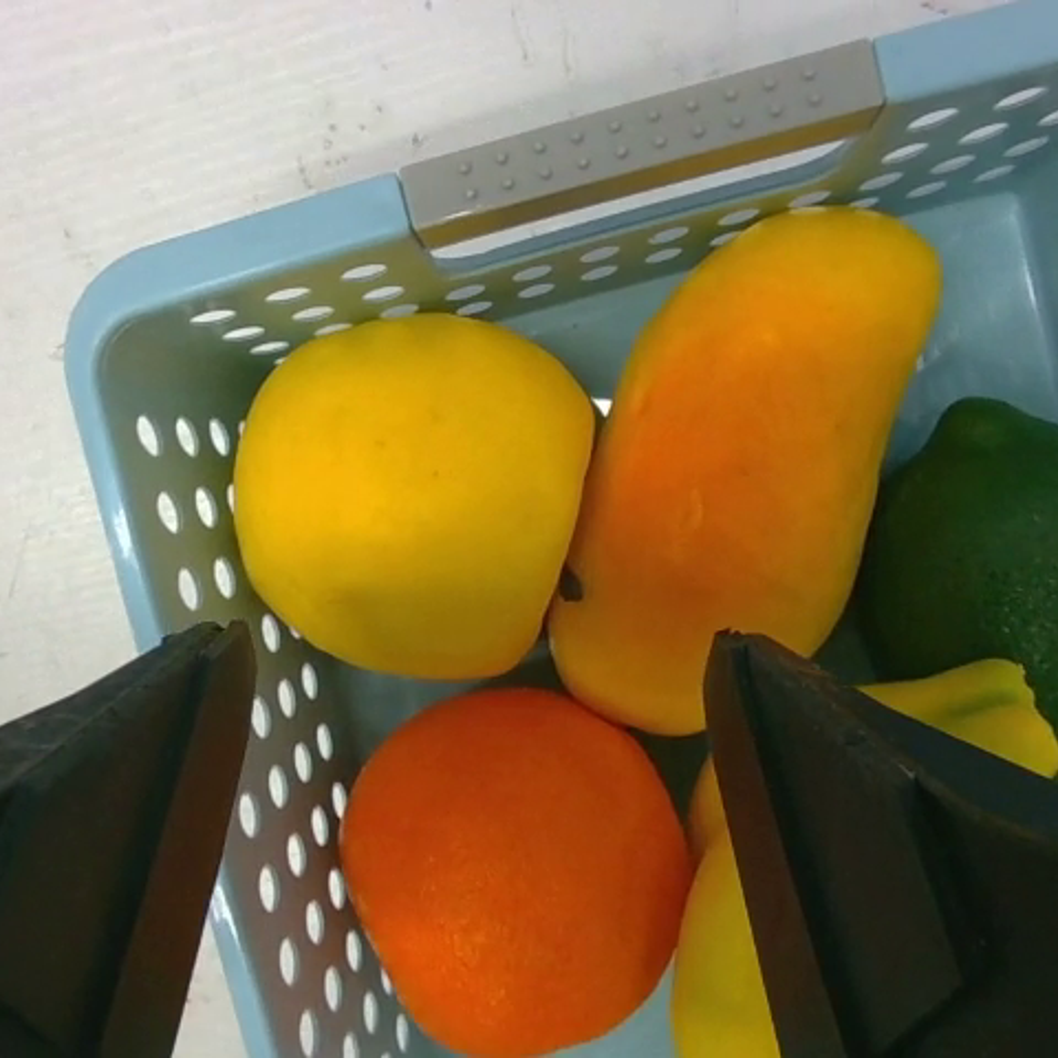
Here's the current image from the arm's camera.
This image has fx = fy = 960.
[INFO] distance camera to the orange round near column 512, row 832: 181 mm
[INFO] the yellow fruit near column 415, row 446 depth value: 176 mm
[INFO] 3D dist the orange round near column 512, row 832 to the yellow fruit near column 415, row 446: 75 mm
